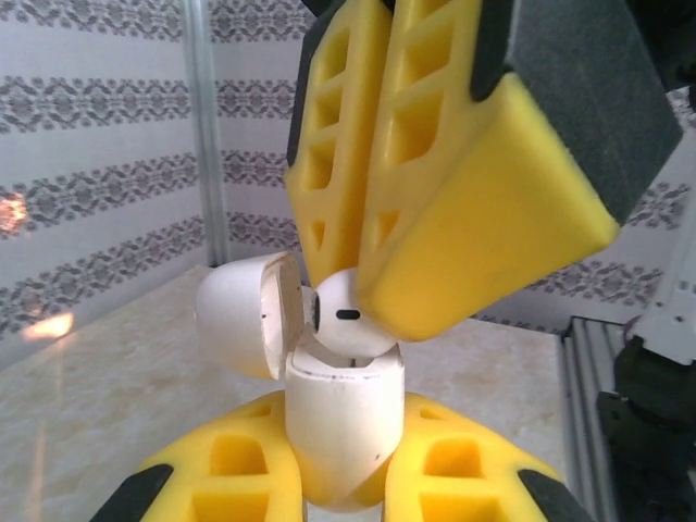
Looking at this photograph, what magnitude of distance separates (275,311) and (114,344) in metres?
0.66

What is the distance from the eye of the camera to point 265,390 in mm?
548

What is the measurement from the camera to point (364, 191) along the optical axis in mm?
78

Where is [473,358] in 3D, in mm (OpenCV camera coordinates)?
(191, 135, 615)

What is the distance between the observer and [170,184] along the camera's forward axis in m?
0.83

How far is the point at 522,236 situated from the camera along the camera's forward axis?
62 mm

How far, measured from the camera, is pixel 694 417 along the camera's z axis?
361mm

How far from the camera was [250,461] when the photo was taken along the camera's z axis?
2.83 inches

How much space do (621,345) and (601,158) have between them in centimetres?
71.8

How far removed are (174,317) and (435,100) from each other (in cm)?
72.5

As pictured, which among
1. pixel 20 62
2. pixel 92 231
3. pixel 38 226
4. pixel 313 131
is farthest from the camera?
pixel 92 231

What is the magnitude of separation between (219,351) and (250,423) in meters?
0.01

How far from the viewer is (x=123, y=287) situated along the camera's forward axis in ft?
2.51

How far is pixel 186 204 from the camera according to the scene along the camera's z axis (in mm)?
880

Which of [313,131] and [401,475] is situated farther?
[313,131]

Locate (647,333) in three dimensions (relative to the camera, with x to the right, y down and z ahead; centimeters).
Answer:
(27.4, 6.1, 37.8)

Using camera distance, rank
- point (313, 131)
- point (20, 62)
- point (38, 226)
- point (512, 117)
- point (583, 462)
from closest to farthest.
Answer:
point (512, 117) < point (313, 131) < point (583, 462) < point (20, 62) < point (38, 226)

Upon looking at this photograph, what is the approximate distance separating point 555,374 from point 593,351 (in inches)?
3.92

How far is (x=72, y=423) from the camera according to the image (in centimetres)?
48.9

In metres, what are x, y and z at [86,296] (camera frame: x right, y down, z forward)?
(-0.419, 0.052, 0.700)

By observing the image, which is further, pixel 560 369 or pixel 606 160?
pixel 560 369

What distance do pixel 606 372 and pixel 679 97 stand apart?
382mm

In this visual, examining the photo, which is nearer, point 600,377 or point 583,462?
point 583,462
